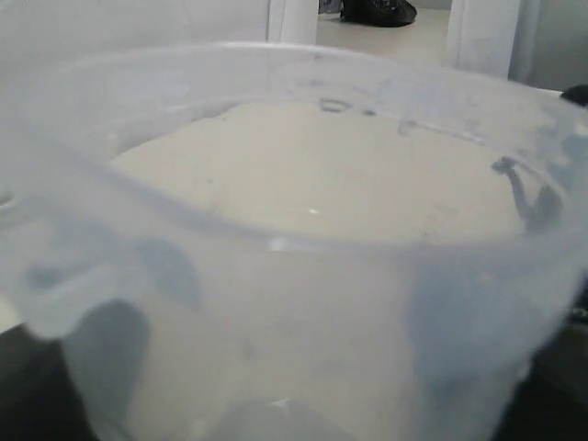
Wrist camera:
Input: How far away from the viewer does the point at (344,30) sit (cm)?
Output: about 163.1 cm
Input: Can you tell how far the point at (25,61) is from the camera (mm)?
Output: about 402 mm
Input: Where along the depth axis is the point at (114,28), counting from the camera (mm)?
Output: about 478 mm
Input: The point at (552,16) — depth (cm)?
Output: about 229.3 cm
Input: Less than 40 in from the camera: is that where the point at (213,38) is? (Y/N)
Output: Y
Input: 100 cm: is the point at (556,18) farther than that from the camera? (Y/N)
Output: Y
